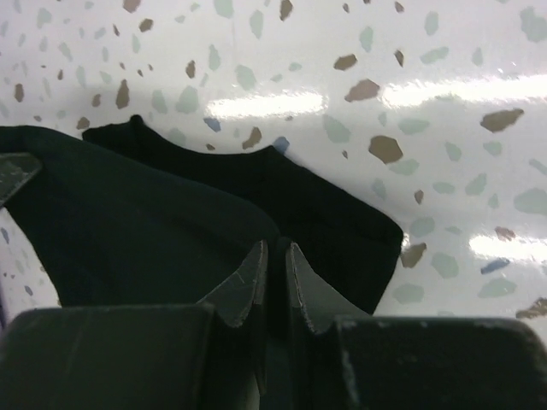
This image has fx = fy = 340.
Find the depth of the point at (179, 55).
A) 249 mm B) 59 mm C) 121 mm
A
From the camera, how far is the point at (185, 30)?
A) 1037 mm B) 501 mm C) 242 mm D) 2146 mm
C
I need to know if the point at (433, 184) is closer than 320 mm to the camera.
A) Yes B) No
A
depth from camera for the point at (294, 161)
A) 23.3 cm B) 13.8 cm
A
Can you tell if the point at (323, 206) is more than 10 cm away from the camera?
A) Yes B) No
A
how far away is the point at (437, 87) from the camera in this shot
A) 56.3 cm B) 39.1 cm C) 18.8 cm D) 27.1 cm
C
